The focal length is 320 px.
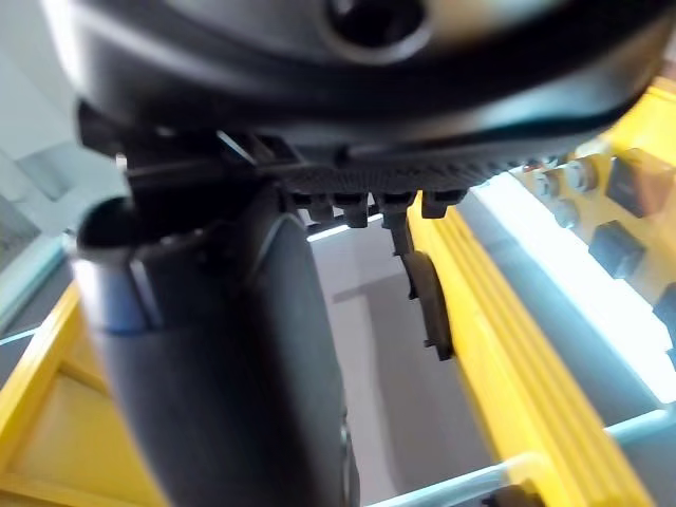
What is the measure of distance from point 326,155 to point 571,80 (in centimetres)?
4.4

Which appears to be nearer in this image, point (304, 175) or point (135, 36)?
point (135, 36)

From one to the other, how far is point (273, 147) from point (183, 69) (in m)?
0.018

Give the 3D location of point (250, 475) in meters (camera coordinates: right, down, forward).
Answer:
(-0.018, 0.042, 0.062)

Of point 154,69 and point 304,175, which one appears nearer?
point 154,69

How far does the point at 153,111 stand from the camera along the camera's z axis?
5.5 centimetres

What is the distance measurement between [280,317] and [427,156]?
0.145 ft

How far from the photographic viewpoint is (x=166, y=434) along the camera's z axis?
0.189 feet

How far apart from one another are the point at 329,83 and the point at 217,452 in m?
0.069

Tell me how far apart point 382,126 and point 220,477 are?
72 mm

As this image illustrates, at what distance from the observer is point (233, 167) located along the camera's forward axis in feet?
0.201

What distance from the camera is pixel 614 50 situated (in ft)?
0.165

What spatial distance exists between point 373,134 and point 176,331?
0.157ft

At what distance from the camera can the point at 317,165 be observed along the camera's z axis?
6.7cm

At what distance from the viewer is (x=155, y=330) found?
0.051 m

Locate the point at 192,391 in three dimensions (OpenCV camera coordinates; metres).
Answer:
(-0.027, 0.023, 0.056)

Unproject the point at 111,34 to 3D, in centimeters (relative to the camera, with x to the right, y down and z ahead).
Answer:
(-3.6, -3.5, 4.9)

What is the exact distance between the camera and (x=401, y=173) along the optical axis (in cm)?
7.6

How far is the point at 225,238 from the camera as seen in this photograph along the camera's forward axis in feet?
0.172

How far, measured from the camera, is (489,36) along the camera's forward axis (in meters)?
0.049
